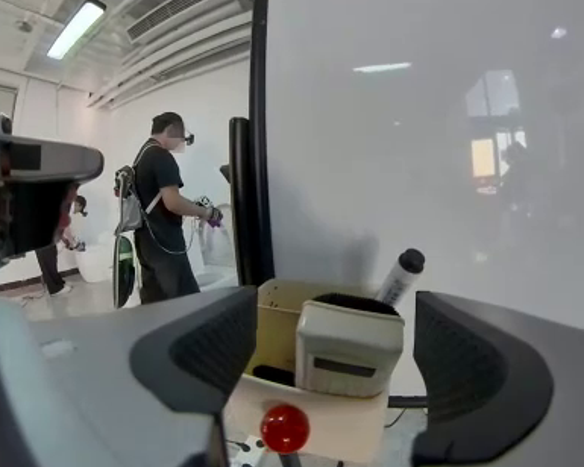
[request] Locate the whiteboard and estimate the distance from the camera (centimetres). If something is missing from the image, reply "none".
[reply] <495, 99>, 12.5 cm
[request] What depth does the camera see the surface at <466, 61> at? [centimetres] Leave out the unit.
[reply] 12.6
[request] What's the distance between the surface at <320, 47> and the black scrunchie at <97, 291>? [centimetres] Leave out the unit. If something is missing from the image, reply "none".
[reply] none
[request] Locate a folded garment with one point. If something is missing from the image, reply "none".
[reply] none
